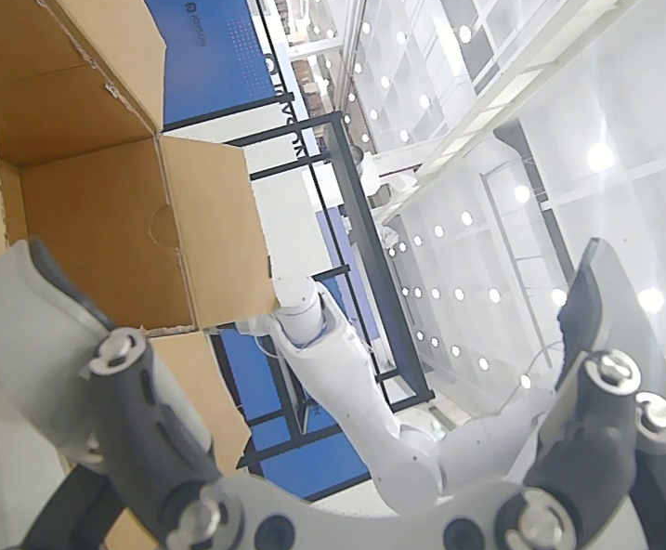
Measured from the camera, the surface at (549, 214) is 587 cm away.
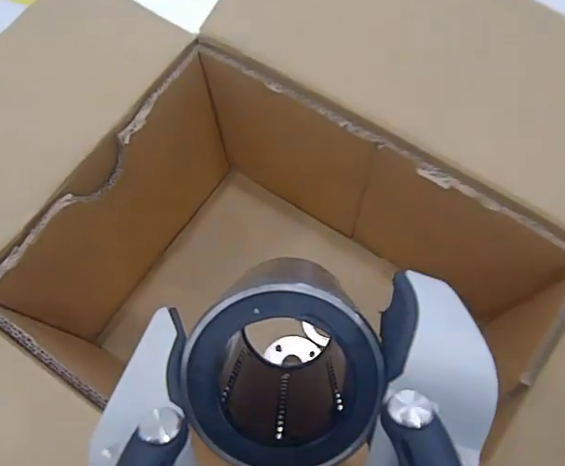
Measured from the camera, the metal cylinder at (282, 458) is 10 cm away.
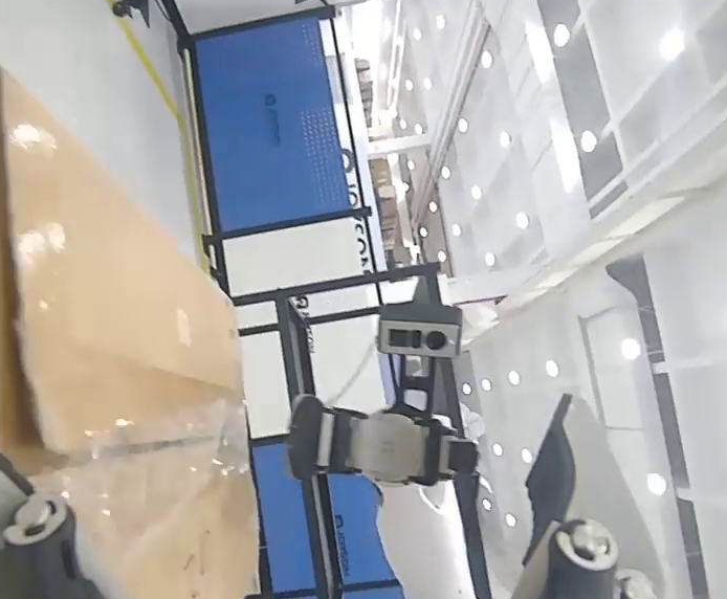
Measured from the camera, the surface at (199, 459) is 29 cm away.
